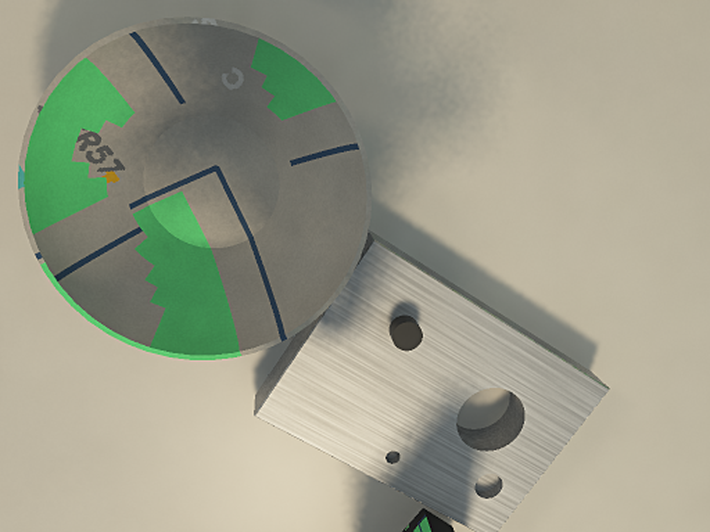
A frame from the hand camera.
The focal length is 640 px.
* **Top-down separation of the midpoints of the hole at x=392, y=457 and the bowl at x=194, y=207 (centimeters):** 11.9
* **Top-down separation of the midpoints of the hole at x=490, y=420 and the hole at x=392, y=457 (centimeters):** 3.9
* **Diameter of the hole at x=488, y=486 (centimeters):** 1.1
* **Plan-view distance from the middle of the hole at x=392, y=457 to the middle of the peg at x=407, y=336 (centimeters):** 5.1
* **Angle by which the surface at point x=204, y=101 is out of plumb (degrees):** 45
